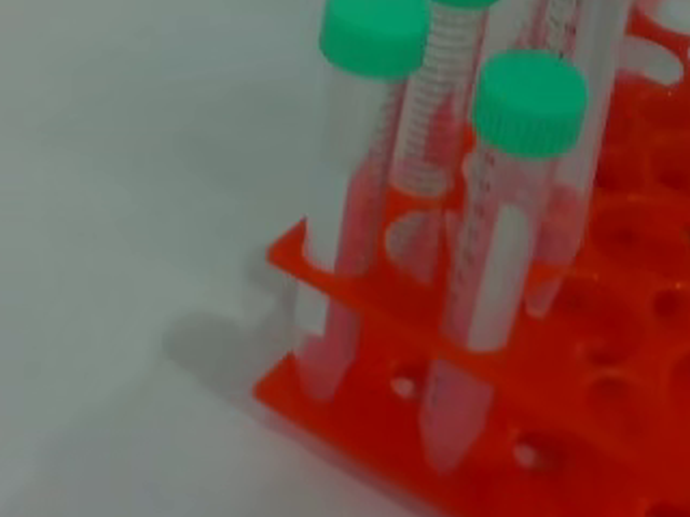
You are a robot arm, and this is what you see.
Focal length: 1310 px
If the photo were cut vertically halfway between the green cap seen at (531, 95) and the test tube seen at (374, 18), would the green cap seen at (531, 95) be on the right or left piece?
right
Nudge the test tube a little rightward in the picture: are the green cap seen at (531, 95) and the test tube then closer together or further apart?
closer together
